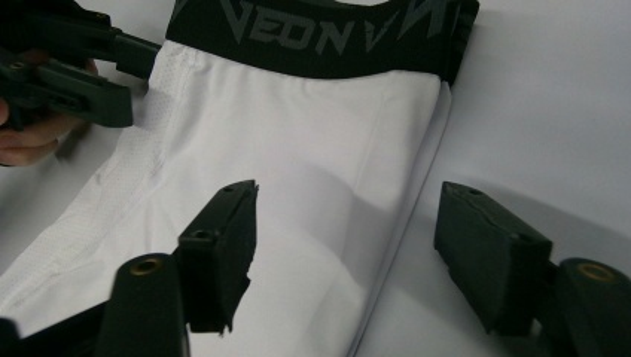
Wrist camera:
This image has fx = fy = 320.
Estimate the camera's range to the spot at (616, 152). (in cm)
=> 9.5
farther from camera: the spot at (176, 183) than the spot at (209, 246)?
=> yes
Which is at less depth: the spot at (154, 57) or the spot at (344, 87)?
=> spot at (344, 87)
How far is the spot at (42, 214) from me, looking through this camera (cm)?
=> 23.5
